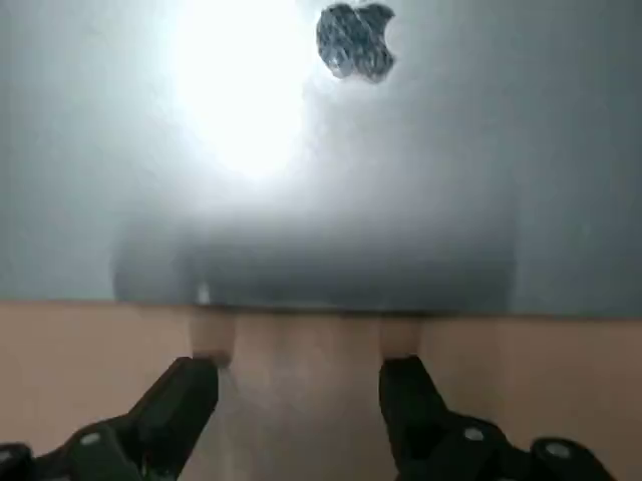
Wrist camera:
**Question:** Depth estimate for the spot at column 252, row 271, please.
**Answer:** 16.5 cm

**Question:** Determine whether the spot at column 588, row 244 is located at a distance greater than 30 cm from the camera. (yes/no)
**Answer:** no

**Question:** Let me know whether the spot at column 596, row 375 is farther from the camera than 9 cm. (yes/no)
**Answer:** yes

**Question:** Is the camera more than 7.4 cm away from the spot at column 37, row 351? (yes/no)
**Answer:** yes

